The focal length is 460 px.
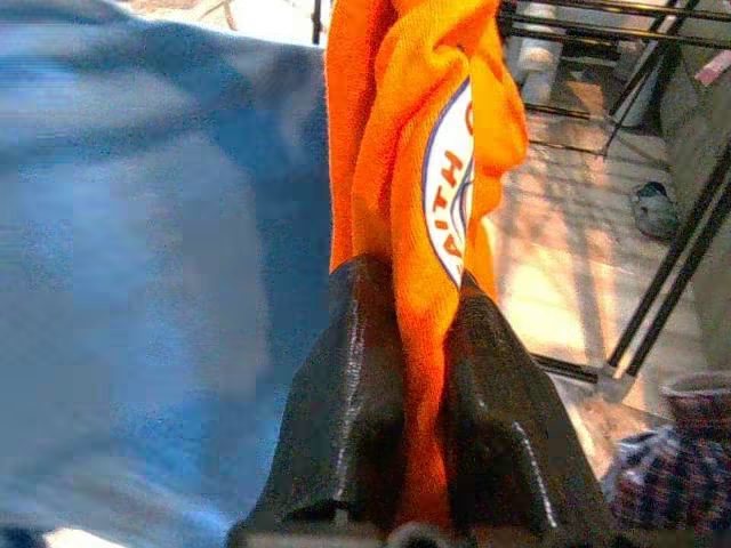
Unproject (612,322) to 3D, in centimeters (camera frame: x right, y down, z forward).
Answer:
(48.2, 10.8, 90.0)

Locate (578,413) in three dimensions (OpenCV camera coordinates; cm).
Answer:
(37.9, 26.1, 82.0)

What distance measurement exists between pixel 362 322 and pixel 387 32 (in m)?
0.04

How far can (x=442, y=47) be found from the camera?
0.07 meters

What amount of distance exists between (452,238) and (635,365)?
858mm

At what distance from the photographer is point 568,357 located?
863 mm

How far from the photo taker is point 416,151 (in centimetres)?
6.8

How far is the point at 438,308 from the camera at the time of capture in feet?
0.21

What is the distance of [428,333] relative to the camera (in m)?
0.06

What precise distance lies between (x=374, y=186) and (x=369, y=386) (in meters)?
0.03

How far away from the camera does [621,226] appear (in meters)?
1.03

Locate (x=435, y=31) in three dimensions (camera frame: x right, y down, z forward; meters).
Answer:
(0.011, -0.036, 0.070)

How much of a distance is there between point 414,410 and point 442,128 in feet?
0.14

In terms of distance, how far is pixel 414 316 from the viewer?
0.07m

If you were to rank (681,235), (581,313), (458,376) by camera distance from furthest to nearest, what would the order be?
(581,313) > (681,235) > (458,376)

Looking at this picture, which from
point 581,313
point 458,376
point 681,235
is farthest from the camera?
point 581,313

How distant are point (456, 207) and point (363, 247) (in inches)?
0.73

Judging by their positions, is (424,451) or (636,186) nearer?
(424,451)

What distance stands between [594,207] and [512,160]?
41.28 inches

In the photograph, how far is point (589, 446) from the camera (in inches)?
31.21

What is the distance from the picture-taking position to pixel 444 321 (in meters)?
0.07

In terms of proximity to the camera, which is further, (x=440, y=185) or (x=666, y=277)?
(x=666, y=277)
